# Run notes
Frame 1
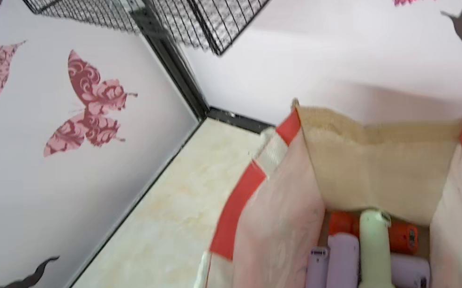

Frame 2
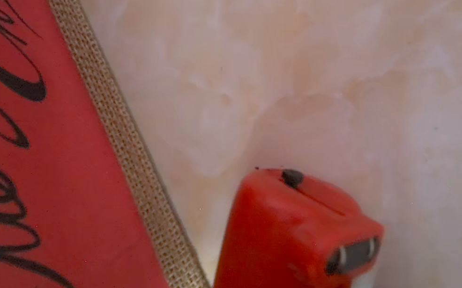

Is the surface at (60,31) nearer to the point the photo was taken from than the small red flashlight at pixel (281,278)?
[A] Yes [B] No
[B]
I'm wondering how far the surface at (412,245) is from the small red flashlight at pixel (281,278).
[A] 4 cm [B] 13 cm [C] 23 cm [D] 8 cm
[A]
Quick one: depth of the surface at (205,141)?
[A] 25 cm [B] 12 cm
[B]
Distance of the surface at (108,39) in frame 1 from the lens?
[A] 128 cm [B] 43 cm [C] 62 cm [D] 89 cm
[C]
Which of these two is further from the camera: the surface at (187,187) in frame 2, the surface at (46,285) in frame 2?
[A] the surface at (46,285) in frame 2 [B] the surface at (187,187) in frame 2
[B]
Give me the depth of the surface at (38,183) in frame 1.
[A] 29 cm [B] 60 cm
[B]
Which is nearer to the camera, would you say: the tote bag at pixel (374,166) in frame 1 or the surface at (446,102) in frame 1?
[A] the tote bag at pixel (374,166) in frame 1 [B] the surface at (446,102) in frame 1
[A]
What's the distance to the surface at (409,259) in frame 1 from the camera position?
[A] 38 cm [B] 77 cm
[A]
